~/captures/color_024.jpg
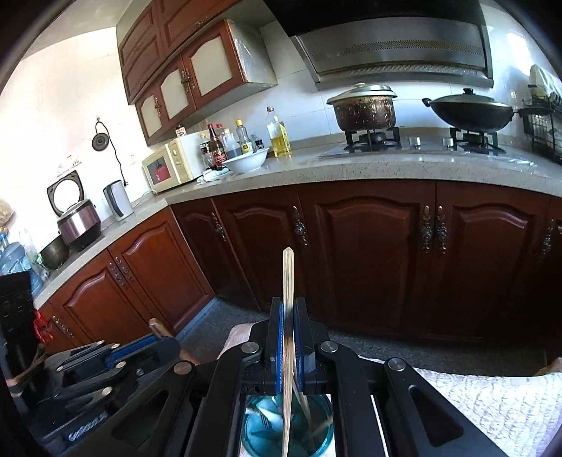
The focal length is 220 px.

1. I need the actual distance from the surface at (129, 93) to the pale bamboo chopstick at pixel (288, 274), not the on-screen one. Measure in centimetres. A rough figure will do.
181
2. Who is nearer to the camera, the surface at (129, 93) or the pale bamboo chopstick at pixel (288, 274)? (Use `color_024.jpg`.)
pale bamboo chopstick at pixel (288, 274)
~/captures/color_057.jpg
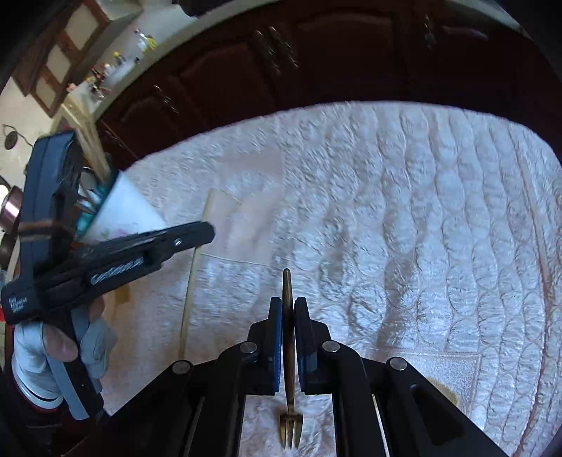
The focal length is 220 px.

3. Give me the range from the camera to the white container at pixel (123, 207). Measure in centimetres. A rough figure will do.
21
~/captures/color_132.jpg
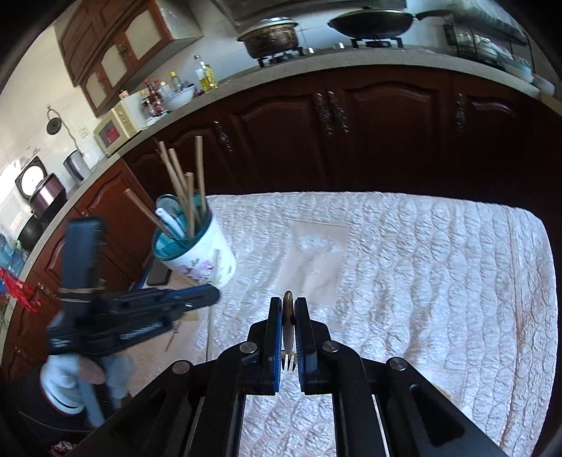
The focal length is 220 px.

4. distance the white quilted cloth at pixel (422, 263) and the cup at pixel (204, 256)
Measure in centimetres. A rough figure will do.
31
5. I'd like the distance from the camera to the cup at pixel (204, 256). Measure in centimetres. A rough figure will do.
30
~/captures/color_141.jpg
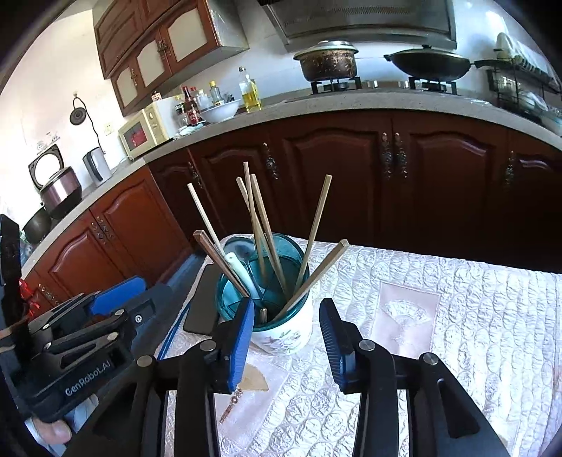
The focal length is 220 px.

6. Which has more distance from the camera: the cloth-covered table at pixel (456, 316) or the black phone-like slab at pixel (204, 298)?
black phone-like slab
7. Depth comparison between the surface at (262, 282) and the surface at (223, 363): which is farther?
surface at (262, 282)
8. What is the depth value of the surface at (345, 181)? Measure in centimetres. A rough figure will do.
67
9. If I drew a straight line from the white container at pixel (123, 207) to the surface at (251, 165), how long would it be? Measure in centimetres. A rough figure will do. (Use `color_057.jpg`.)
17
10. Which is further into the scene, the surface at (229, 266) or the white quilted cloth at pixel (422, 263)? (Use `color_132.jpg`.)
surface at (229, 266)
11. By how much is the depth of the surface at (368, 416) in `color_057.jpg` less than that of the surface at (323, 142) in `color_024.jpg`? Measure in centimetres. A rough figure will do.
95
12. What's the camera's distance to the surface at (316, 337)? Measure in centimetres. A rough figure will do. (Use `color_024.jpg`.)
9
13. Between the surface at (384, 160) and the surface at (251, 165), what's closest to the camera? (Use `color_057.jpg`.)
surface at (384, 160)
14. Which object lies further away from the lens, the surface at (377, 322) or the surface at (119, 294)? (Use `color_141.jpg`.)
surface at (377, 322)
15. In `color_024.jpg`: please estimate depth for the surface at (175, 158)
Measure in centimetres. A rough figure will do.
107
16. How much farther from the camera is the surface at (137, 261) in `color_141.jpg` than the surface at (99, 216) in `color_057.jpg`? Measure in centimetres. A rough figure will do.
83
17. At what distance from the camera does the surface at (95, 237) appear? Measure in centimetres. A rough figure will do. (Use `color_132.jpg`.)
12
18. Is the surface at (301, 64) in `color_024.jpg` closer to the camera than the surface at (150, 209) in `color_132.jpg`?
Yes.
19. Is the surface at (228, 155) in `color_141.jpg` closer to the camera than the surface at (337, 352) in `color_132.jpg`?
No.
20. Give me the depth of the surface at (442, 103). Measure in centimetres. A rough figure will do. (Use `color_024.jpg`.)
42
